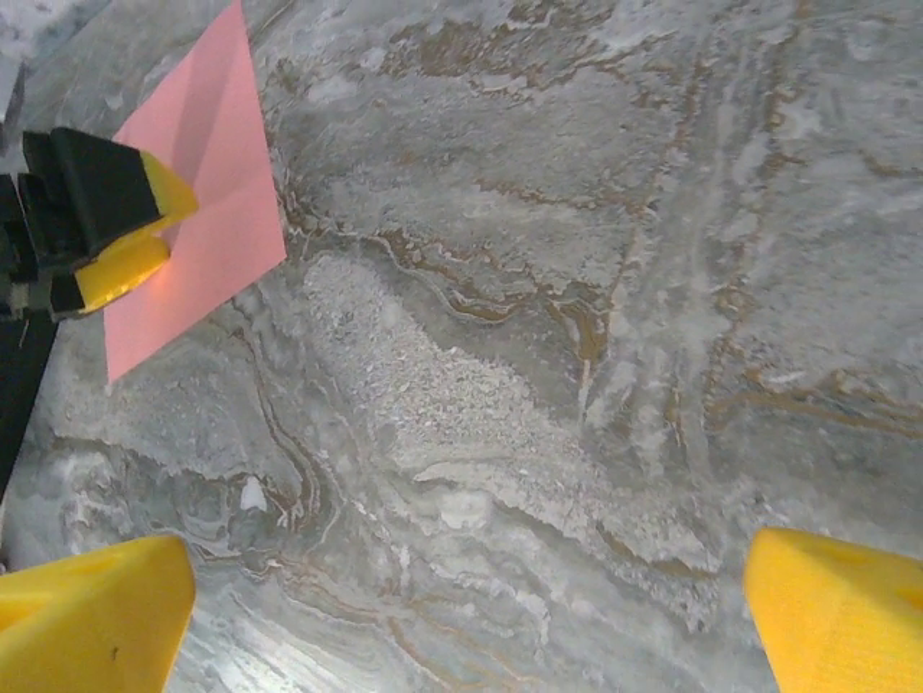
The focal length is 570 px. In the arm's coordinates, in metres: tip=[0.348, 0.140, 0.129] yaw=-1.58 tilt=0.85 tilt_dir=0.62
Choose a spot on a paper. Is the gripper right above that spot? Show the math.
Paper: at (199, 123)
Going straight down, the gripper lands at: (660, 511)
Error right in the picture ≈ -0.273 m
Error up in the picture ≈ 0.240 m
Picture right, in the arm's axes = (cos(yaw), sin(yaw)) = (cos(-1.58), sin(-1.58)) = (-0.009, -1.000)
Picture up, in the arm's axes = (-sin(yaw), cos(yaw)) = (1.000, -0.009)
Move = error right · picture right + error up · picture up = -0.273 · (-0.009, -1.000) + 0.240 · (1.000, -0.009) = (0.242, 0.271) m
Target = tip + move = (0.348, 0.140) + (0.242, 0.271) = (0.590, 0.411) m
Distance to move = √(0.242² + 0.271²) = 0.363 m
Lined up (within 0.02 m)? 0.363 ≥ 0.02, so no
